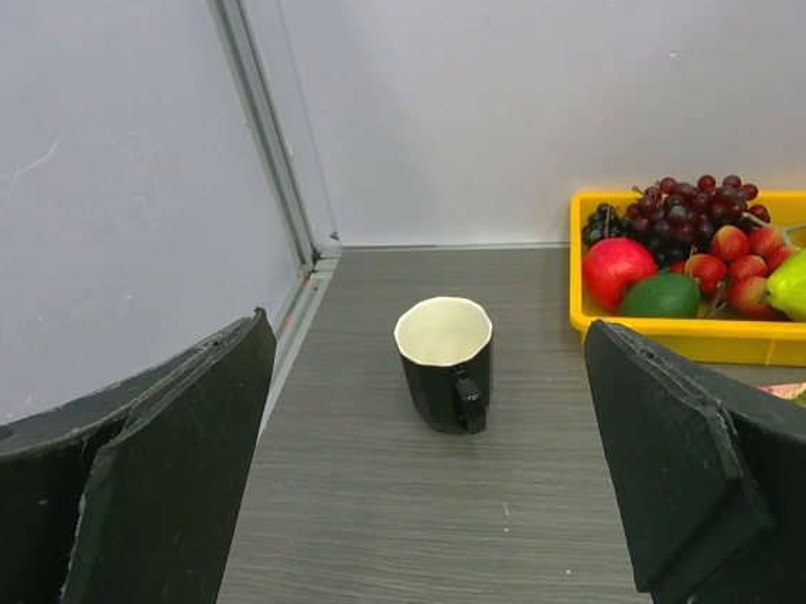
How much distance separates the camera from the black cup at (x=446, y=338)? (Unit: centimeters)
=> 51.1 cm
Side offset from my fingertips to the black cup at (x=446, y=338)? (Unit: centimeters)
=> 0.6 cm right
